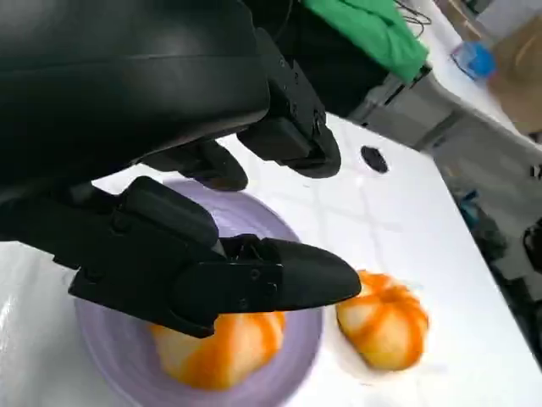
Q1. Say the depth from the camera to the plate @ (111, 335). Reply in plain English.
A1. Judging by eye, the plate @ (111, 335) is 22.0 centimeters from the camera.

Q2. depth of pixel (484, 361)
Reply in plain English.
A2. Measured from the camera, pixel (484, 361) is 38.9 centimeters away.

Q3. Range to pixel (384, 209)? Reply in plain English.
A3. In camera coordinates, pixel (384, 209) has a depth of 47.6 centimeters.

